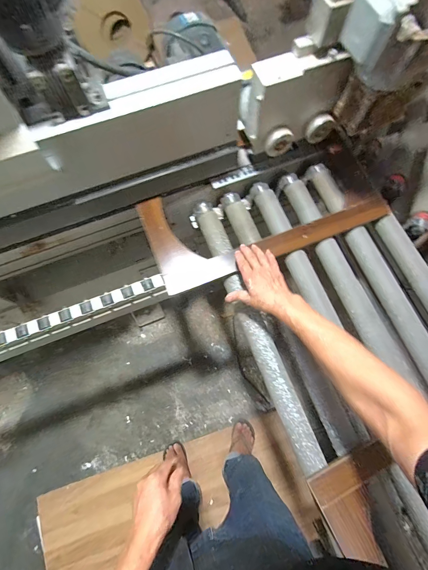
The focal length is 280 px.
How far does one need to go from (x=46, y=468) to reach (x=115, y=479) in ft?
1.242

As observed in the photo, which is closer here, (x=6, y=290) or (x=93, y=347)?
(x=6, y=290)

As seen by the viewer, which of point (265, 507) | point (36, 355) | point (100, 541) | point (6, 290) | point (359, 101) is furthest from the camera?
point (36, 355)

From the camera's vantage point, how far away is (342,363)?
41.7 cm

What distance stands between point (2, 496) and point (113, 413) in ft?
1.974

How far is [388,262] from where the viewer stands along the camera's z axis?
681 mm

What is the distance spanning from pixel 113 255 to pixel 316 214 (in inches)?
28.29

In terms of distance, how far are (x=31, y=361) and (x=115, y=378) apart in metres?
0.457

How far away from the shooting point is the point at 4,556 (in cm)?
122.2

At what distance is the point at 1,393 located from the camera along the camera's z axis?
4.641ft

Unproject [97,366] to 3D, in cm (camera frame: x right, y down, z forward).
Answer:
(-61.6, 43.3, 148.0)

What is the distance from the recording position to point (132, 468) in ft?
4.262

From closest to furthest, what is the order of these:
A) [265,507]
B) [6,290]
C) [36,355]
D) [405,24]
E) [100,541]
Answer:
[405,24] < [265,507] < [6,290] < [100,541] < [36,355]

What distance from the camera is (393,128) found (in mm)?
807

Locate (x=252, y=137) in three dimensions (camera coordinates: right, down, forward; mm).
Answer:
(88, -339, 642)

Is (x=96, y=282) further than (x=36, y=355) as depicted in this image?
No

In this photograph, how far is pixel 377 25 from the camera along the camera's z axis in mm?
392

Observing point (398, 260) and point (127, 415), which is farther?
point (127, 415)

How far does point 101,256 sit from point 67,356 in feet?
2.499

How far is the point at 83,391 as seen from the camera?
4.698 ft

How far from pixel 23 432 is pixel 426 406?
1.713 meters

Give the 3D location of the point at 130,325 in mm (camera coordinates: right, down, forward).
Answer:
(-462, 224, 1550)

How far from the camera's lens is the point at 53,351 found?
4.911 feet
